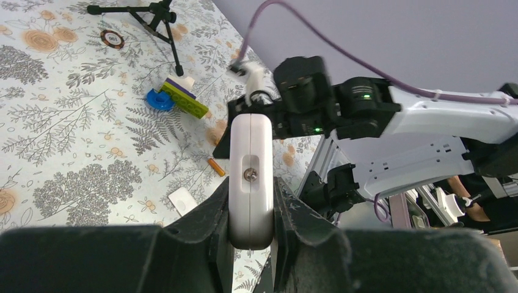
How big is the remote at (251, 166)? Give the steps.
Actual span ≈ 5.2 cm
Endpoints: (251, 114), (251, 249)
Span in pixels = 249 - 114 = 135 px
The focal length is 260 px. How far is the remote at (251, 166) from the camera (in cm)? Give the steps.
Depth = focal length * actual span / span in pixels = 260 * 5.2 / 135 = 10.0 cm
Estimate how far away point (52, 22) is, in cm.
41.8
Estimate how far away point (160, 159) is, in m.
0.442
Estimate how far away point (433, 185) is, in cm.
132.9
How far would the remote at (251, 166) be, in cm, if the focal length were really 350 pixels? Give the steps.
Depth = focal length * actual span / span in pixels = 350 * 5.2 / 135 = 13.5 cm
